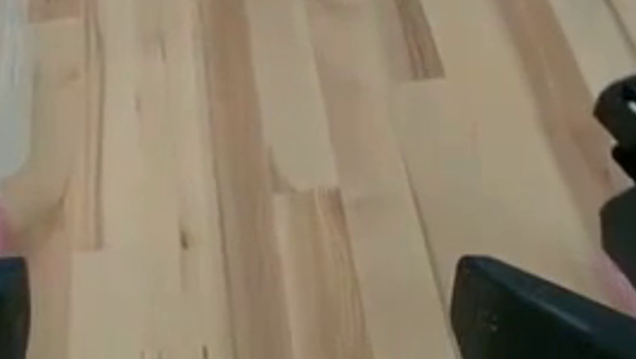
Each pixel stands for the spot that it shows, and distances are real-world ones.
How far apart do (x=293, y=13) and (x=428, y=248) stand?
0.718 feet

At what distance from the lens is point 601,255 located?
485mm

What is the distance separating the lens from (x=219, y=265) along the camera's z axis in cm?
47.5

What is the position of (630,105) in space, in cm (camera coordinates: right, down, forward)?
(15.0, -3.6, 40.6)

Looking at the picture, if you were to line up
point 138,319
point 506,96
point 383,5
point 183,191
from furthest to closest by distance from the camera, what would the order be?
1. point 383,5
2. point 506,96
3. point 183,191
4. point 138,319

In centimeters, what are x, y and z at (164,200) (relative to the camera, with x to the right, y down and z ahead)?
(-10.1, 1.4, 50.0)

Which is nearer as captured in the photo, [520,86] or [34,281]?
[34,281]

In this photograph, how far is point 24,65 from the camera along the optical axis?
1.780 feet

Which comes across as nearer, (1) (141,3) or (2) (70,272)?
(2) (70,272)

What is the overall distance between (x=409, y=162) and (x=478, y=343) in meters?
0.416

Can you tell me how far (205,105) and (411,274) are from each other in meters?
0.186

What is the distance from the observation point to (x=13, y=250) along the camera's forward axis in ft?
1.564

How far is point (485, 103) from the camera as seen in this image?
21.53 inches

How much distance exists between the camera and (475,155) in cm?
52.3

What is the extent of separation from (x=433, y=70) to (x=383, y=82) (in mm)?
36

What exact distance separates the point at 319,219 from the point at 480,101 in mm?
144

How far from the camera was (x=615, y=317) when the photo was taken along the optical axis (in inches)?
3.68

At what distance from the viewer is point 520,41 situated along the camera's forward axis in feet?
1.898

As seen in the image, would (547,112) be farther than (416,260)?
Yes

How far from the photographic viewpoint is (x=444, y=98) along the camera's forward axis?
21.61 inches

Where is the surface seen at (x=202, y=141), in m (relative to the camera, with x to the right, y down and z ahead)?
(-0.080, -0.026, 0.526)

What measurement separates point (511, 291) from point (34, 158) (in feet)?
1.554

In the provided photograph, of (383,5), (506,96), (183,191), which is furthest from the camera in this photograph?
(383,5)
